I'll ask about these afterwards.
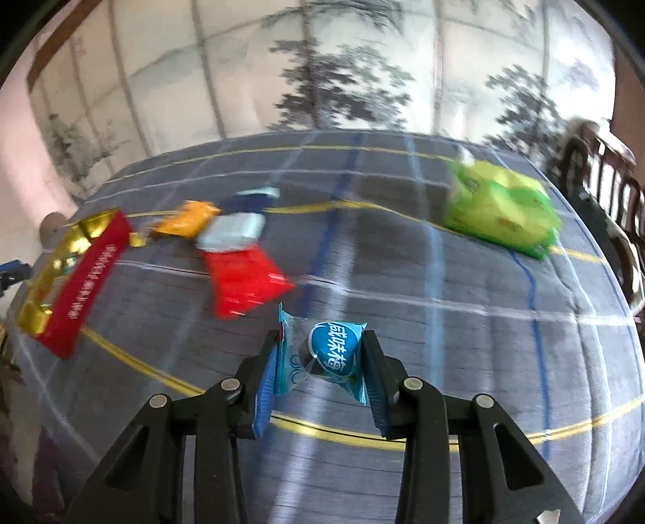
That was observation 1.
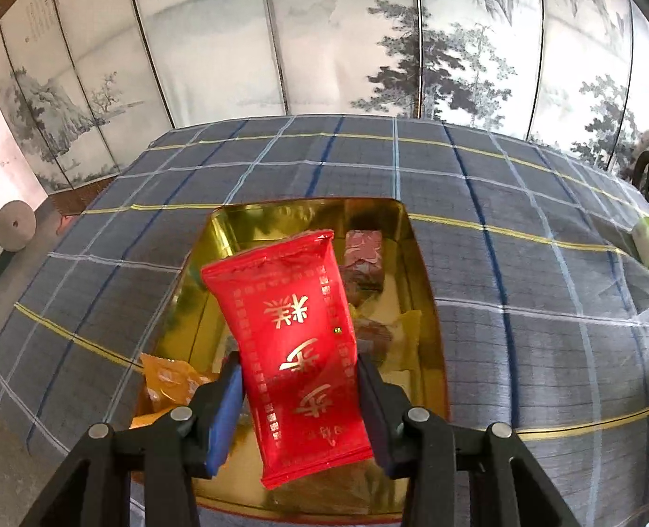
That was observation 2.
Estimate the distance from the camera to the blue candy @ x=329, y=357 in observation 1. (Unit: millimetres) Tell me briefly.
I'd say 94 millimeters.
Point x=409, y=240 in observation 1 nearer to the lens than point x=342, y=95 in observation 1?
Yes.
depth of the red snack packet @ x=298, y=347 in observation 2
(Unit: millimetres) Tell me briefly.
That's 102 millimeters.
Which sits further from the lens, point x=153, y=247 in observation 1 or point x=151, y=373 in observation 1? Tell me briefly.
Point x=153, y=247 in observation 1, it's more distant.
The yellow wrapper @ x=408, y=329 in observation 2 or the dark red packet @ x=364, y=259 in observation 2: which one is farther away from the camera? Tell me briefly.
My answer is the dark red packet.
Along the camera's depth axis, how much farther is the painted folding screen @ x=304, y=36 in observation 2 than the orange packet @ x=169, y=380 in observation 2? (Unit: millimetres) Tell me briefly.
Looks like 622 millimeters.
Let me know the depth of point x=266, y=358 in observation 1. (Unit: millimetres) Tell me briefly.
I'd estimate 86 millimeters.
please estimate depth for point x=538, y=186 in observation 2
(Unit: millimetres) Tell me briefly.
Looks like 354 millimeters.
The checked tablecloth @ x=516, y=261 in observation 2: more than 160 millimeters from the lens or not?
Yes.
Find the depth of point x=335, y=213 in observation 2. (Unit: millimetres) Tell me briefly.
Point x=335, y=213 in observation 2 sits about 260 millimeters away.
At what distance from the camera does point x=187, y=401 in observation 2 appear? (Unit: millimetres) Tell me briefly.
The camera is 135 millimeters from point x=187, y=401 in observation 2.
